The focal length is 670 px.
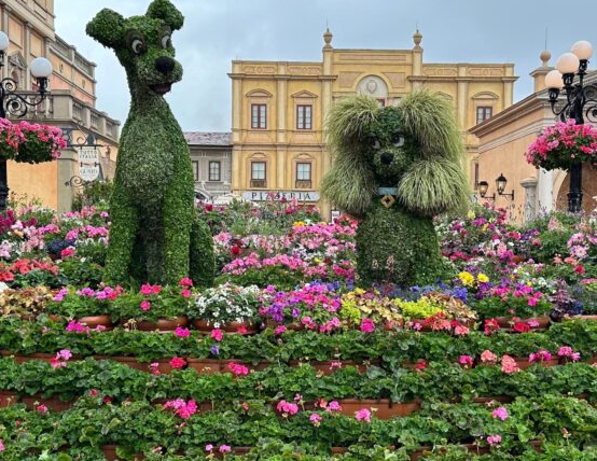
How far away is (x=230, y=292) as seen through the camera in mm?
5222

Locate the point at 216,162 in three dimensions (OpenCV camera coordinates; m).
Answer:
(-6.01, -4.96, 49.19)

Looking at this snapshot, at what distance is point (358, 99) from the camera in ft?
19.8

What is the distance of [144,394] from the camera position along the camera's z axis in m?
4.16

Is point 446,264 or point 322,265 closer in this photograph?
point 446,264

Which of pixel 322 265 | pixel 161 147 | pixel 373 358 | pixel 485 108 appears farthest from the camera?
pixel 485 108

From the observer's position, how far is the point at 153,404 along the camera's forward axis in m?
4.23

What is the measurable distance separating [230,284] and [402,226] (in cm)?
163

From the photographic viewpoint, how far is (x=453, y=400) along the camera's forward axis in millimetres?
4355

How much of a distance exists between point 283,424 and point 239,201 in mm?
9741

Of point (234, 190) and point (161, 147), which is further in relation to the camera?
point (234, 190)

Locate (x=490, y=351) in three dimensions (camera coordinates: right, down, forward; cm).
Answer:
(135, 85, 470)

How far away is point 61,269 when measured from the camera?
691 centimetres

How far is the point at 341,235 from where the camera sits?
982 centimetres

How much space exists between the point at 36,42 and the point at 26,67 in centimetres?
227

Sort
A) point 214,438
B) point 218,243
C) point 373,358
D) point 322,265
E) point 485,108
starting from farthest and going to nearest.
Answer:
point 485,108
point 218,243
point 322,265
point 373,358
point 214,438

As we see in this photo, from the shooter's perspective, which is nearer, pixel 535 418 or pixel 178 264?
pixel 535 418

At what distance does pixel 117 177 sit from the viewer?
5.73 m

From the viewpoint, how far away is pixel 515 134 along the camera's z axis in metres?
24.5

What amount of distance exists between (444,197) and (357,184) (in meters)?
0.78

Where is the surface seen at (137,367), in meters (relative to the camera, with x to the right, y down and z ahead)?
(-1.13, 0.96, 4.67)

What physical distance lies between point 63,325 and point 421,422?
265 cm

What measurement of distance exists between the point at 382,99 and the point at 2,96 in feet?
25.2
